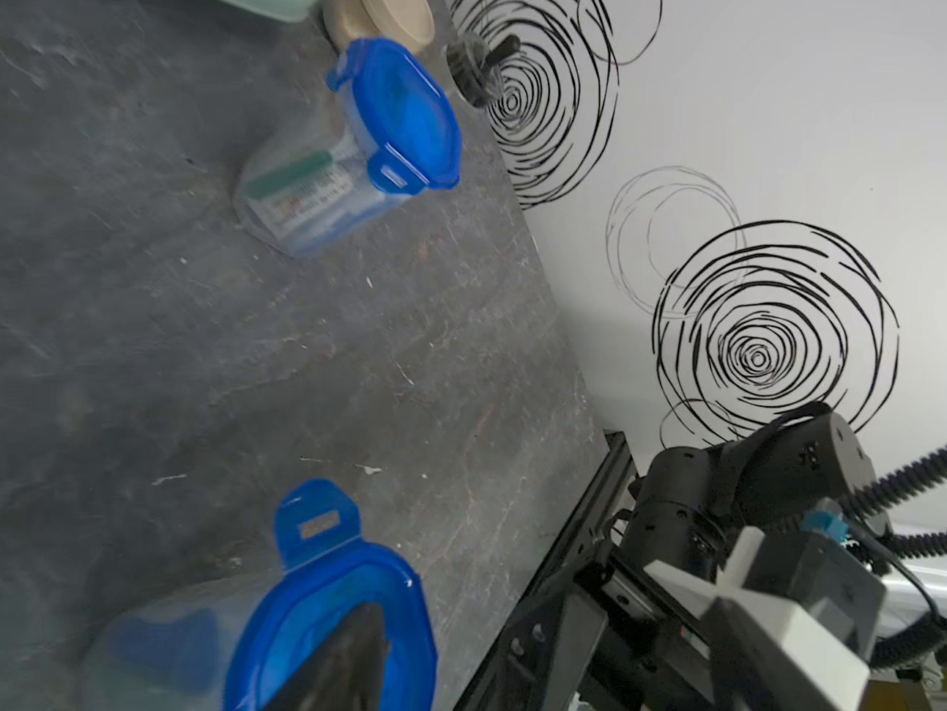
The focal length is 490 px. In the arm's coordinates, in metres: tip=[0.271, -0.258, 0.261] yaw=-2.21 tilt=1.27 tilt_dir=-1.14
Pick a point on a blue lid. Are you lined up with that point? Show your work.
Blue lid: at (403, 106)
Spot straight below the gripper: (50, 631)
Gap right in the picture ≈ 0.024 m
Gap up in the picture ≈ 0.254 m
Picture right, in the arm's axes = (cos(yaw), sin(yaw)) = (cos(-2.21), sin(-2.21)) = (-0.597, -0.803)
Picture up, in the arm's axes = (-sin(yaw), cos(yaw)) = (0.803, -0.597)
Move = gap right × picture right + gap up × picture up = 0.024 × (-0.597, -0.803) + 0.254 × (0.803, -0.597) = (0.190, -0.171) m
Goal = tip + move = (0.271, -0.258) + (0.190, -0.171) = (0.461, -0.429) m
Distance to move = √(0.190² + (-0.171)²) = 0.256 m
Lined up (within 0.02 m)? 0.256 ≥ 0.02, so no
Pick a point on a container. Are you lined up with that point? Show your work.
Container: at (373, 146)
Spot straight below the gripper: (50, 631)
Gap right in the picture ≈ 0.019 m
Gap up in the picture ≈ 0.223 m
Picture right, in the arm's axes = (cos(yaw), sin(yaw)) = (cos(-2.21), sin(-2.21)) = (-0.597, -0.803)
Picture up, in the arm's axes = (-sin(yaw), cos(yaw)) = (0.803, -0.597)
Move = gap right × picture right + gap up × picture up = 0.019 × (-0.597, -0.803) + 0.223 × (0.803, -0.597) = (0.168, -0.148) m
Goal = tip + move = (0.271, -0.258) + (0.168, -0.148) = (0.439, -0.406) m
Distance to move = √(0.168² + (-0.148)²) = 0.224 m
Lined up (within 0.02 m)? 0.224 ≥ 0.02, so no
